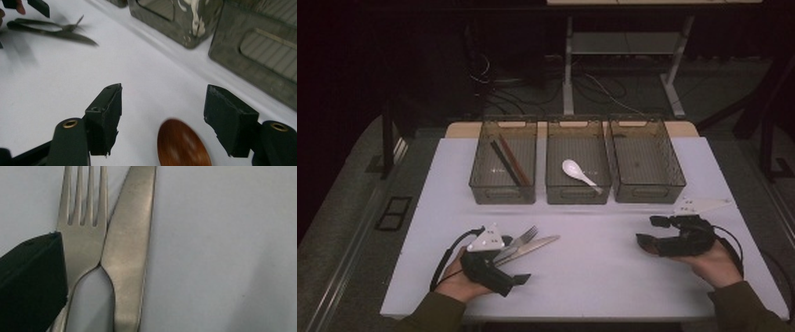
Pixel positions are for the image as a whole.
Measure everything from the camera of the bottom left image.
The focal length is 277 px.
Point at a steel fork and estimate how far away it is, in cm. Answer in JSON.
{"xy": [83, 245], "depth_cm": 13.0}
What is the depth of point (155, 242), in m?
0.138
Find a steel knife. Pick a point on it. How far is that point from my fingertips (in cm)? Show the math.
Where the fingertips would meet: at (198, 242), depth ≈ 11.4 cm
Steel knife: at (132, 218), depth ≈ 14.0 cm
Forward = object depth - fingertip depth = 14.0 - 11.4 = 2.6 cm
Right of the fingertips ≈ -3.1 cm
Down from the fingertips ≈ -1.0 cm
Distance = sqrt(forward^2 + right^2 + down^2) = sqrt(2.6^2 + (-3.1)^2 + (-1.0)^2) = 4.2 cm
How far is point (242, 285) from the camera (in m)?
0.129
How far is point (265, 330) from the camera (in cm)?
11.9
